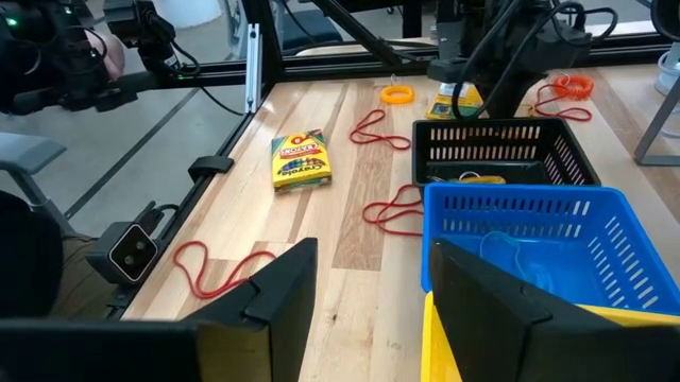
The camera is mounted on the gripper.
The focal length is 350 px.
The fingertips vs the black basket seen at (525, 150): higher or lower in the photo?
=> In the photo, the fingertips appear lower than the black basket seen at (525, 150).
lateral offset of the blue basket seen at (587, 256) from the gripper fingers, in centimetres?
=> Estimate: 20.0 centimetres to the right.
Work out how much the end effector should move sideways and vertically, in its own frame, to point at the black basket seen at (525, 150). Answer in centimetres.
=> Shift 19.5 centimetres to the right and 3.5 centimetres down.
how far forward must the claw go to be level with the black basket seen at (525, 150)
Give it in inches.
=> I'd say 11.0 inches.
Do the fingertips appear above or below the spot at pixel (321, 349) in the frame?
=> In the frame, the fingertips are above the spot at pixel (321, 349).
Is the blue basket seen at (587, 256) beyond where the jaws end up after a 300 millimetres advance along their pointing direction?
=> No
